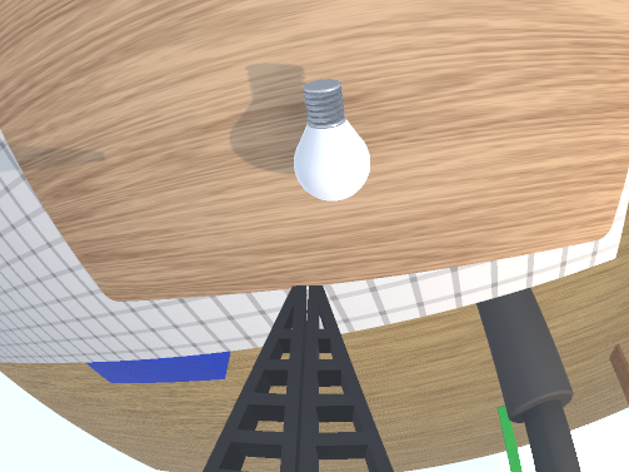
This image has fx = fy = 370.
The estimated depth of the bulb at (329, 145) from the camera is 15.0cm.
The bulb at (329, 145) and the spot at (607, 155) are 17.3cm apart.
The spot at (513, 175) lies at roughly 18.6cm from the camera.
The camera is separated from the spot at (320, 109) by 14.4cm.
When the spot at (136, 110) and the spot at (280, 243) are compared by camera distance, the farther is the spot at (280, 243).
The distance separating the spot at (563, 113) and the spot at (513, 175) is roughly 4.7cm.
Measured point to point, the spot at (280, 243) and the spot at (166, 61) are 12.5cm apart.
